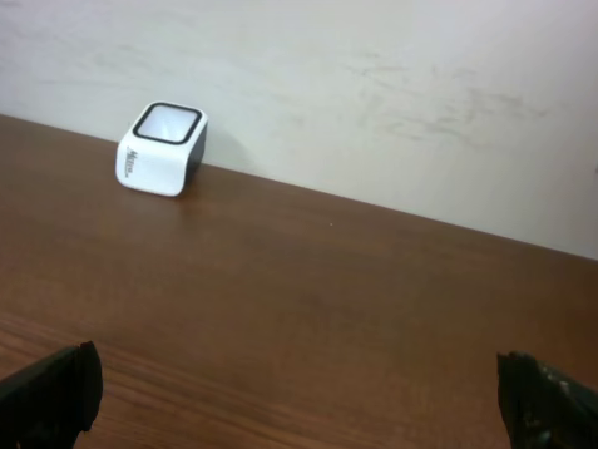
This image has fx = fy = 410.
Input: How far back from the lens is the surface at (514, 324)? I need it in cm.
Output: 43.5 cm
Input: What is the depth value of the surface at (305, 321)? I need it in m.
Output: 0.372 m
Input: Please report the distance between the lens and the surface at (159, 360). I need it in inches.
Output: 11.9 in
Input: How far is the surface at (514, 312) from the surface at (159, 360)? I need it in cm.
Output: 37.4 cm
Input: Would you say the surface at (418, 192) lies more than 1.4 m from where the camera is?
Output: No
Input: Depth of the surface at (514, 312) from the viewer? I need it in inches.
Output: 17.8 in
